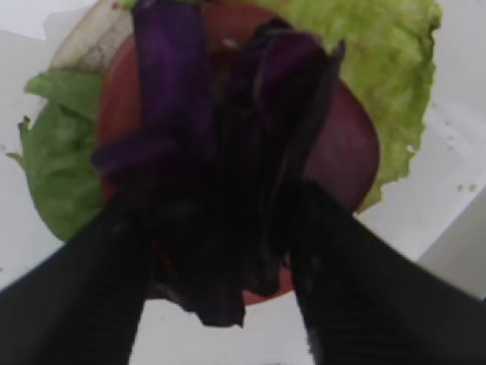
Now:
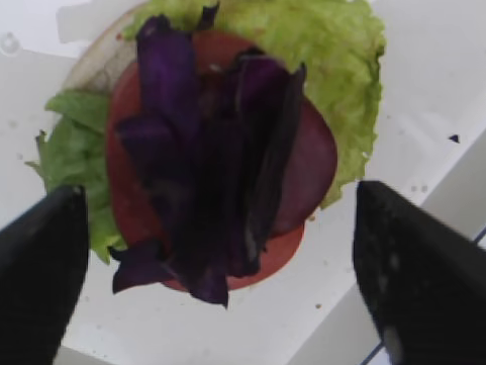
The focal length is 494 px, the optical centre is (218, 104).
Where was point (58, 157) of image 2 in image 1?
[43, 148]
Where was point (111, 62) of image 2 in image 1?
[106, 36]
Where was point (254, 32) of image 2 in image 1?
[278, 1]
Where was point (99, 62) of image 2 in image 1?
[92, 36]
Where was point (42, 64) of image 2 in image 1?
[27, 40]
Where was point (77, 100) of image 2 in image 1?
[64, 81]
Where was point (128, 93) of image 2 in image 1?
[125, 73]
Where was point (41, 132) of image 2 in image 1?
[25, 119]
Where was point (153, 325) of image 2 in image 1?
[157, 337]
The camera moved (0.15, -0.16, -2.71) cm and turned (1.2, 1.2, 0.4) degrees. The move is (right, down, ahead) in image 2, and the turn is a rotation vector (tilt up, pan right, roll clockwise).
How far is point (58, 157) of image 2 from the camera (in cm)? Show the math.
In image 1: (43, 148)
Lens distortion: small
Corrected for the turn = (43, 148) rotated by (-1.2, -1.2, -0.4) degrees = (31, 160)
Shift in x = 31 − 58 = -27 px
Pixels from centre = 31 − 218 = -187 px
Depth = (focal length × move right − pixels from centre × move ahead) ÷ shift = (494 × 0.15 − (-187) × (-2.71)) ÷ (-27) = (74.1 − 506.77) ÷ (-27) = -432.67 ÷ (-27) = 16.0 cm
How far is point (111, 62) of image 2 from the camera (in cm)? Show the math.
In image 1: (106, 36)
Lens distortion: small
Corrected for the turn = (106, 36) rotated by (-1.2, -1.2, -0.4) degrees = (95, 47)
Shift in x = 95 − 111 = -16 px
Pixels from centre = 95 − 218 = -123 px
Depth = (focal length × move right − pixels from centre × move ahead) ÷ shift = (494 × 0.15 − (-123) × (-2.71)) ÷ (-16) = (74.1 − 333.33) ÷ (-16) = -259.23 ÷ (-16) = 16.2 cm
